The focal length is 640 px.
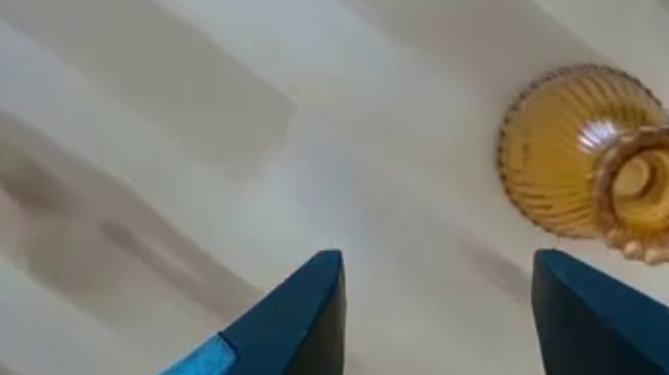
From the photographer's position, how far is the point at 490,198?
0.856ft

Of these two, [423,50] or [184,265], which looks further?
[184,265]

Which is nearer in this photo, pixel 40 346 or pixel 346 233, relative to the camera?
pixel 346 233

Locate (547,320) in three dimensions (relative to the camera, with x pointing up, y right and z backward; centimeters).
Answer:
(-2.1, 3.3, -9.7)

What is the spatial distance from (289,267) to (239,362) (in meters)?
0.210

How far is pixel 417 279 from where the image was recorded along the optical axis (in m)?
0.271

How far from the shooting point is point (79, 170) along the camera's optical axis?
285mm

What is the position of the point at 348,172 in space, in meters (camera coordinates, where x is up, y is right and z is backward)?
(0.006, 0.006, -0.268)

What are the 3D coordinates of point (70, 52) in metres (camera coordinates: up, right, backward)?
(0.057, -0.110, -0.276)

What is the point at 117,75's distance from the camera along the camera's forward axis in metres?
0.275

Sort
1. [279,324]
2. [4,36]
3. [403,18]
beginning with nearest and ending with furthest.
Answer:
[279,324]
[403,18]
[4,36]

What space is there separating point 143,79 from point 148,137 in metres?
0.024

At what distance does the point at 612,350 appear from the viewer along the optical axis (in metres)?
0.076

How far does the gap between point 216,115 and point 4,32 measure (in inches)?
3.77

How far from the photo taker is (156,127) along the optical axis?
10.89 inches

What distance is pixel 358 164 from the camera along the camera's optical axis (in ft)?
0.875

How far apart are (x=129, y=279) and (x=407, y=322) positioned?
123 millimetres

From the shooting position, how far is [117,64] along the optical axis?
0.275 meters

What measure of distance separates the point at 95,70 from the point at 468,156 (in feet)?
0.523

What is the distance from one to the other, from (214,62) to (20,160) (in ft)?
0.316

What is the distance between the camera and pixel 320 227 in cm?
27.3

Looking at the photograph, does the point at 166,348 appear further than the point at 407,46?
Yes

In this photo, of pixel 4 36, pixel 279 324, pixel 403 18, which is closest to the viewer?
pixel 279 324
